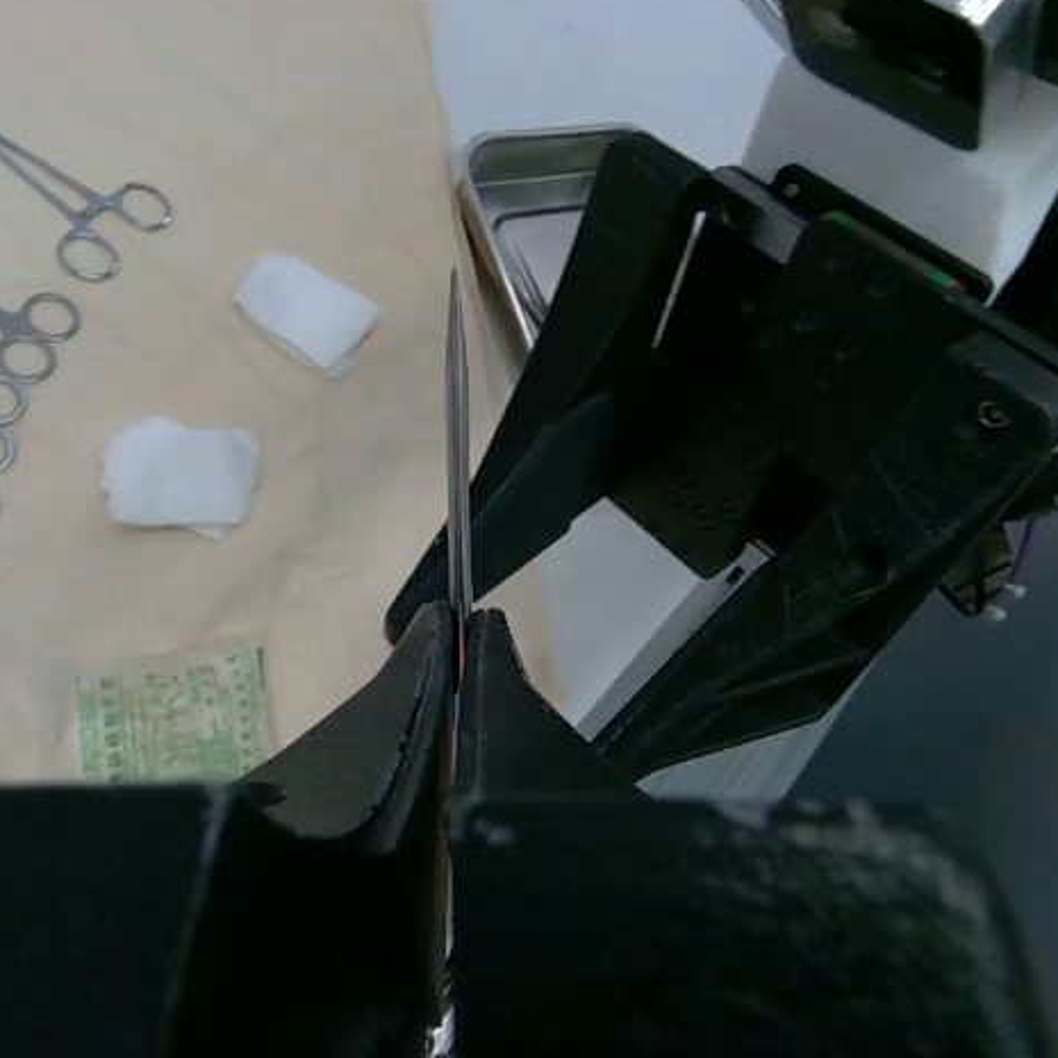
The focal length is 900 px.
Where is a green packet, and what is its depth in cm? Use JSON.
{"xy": [164, 717], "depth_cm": 41.1}
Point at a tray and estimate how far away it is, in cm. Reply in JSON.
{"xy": [529, 180], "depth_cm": 60.9}
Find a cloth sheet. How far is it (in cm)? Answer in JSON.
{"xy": [265, 92], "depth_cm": 54.6}
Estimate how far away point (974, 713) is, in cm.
64.3
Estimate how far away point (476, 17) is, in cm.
62.9
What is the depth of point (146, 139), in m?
0.509
